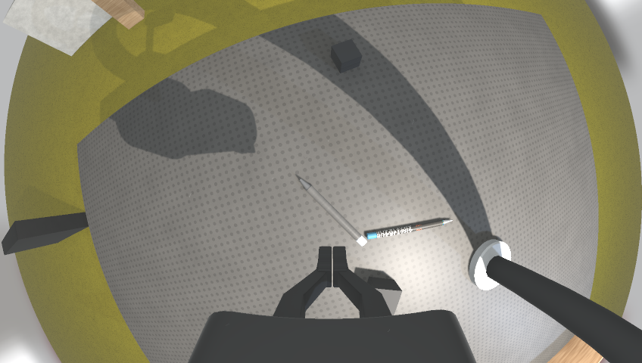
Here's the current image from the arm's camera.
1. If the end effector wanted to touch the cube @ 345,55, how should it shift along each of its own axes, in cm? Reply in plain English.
1.9 cm to the right, 16.8 cm up and 20.0 cm forward to get there.
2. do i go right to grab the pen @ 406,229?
Yes.
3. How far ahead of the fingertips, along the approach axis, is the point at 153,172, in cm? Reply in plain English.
Something like 16.5 cm.
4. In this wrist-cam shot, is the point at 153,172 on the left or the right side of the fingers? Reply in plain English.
Left.
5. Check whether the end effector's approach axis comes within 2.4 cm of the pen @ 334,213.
No.
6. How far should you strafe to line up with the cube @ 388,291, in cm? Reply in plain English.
7.9 cm to the right.
